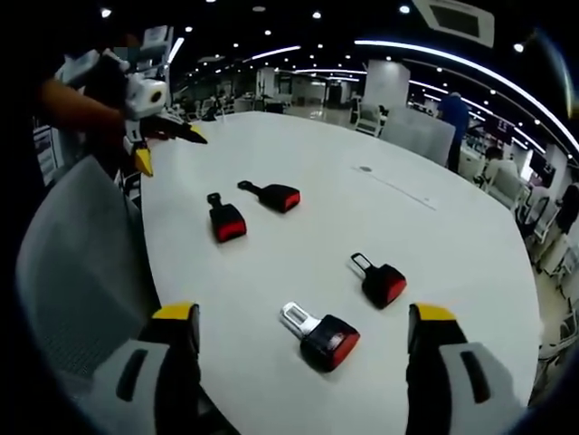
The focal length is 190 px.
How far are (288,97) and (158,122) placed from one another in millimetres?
6145

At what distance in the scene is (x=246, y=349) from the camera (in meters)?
0.162

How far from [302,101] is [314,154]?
6.108m

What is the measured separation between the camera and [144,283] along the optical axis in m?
0.213

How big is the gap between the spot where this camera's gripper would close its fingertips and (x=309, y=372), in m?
0.091

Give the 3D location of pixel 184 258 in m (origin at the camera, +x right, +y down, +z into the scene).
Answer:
(-0.167, 0.054, 0.247)

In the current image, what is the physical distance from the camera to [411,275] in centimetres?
24.8

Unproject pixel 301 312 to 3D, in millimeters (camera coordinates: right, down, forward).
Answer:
(6, 103, 203)

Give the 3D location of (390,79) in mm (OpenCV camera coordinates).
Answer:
(2675, -4058, 3797)

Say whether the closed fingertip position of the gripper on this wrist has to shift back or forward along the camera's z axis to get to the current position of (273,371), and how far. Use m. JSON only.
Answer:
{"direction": "forward", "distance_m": 0.021}

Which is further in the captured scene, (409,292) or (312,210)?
(312,210)

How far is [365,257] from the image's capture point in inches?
10.35

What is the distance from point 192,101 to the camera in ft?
12.637

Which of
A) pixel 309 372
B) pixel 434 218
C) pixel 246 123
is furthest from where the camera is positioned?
pixel 246 123

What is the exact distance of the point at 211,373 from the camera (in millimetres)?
133

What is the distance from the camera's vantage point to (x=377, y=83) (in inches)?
160.77

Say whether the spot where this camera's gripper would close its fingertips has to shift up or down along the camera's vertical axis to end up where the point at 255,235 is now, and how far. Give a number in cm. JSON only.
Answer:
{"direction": "up", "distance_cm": 4.1}

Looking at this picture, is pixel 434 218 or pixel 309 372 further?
pixel 434 218

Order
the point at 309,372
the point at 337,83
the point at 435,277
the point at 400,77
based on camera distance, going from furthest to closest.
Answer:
the point at 337,83 > the point at 400,77 > the point at 435,277 > the point at 309,372

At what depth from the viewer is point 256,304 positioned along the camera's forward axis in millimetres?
206

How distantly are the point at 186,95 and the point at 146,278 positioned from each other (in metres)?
6.537

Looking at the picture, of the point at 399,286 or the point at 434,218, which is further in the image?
the point at 434,218

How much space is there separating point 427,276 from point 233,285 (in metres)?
0.289

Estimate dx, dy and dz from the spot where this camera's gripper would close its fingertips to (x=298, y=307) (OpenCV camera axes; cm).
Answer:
(-0.1, 3.8, 8.2)

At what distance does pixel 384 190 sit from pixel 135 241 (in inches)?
22.84

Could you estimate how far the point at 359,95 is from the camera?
4679mm

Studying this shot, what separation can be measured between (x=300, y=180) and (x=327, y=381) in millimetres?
410
